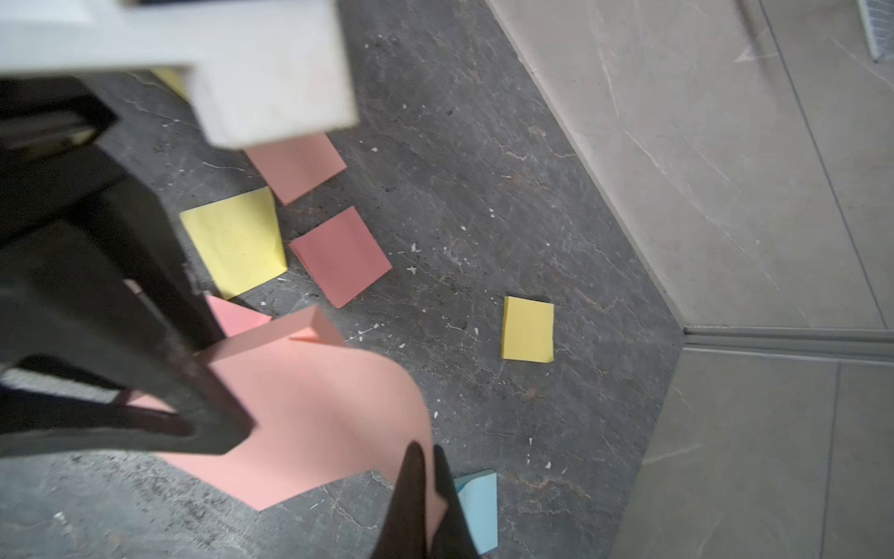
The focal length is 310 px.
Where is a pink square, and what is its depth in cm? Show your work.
Pixel: (340, 253)
Opposite edges: (312, 277), (373, 238)
Span in pixels = √((373 − 312)² + (277 − 238)²) = 72 px
Actual span ≈ 7.3 cm
Distance = focal length × actual span / span in pixels = 310 × 7.3 / 72 = 31.4 cm
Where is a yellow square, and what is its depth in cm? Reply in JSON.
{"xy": [526, 315], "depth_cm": 42.3}
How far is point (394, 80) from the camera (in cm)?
36.7
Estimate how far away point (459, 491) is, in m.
0.358
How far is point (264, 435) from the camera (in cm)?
11.9
